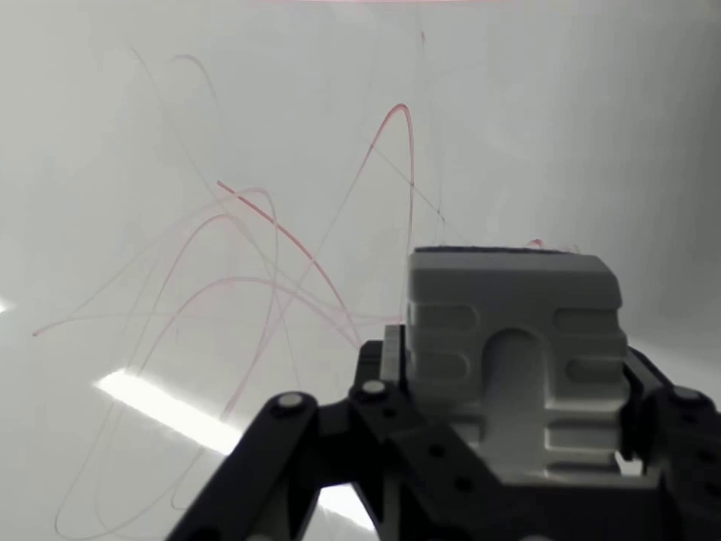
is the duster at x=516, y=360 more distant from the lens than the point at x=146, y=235 no
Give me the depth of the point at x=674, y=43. 22.8 cm
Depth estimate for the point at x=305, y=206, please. 30.9 cm
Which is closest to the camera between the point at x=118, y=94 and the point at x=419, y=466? the point at x=419, y=466
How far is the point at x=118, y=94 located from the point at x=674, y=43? 32.3 cm
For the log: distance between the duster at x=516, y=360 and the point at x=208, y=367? 27.6 cm
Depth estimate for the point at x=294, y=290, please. 32.2 cm
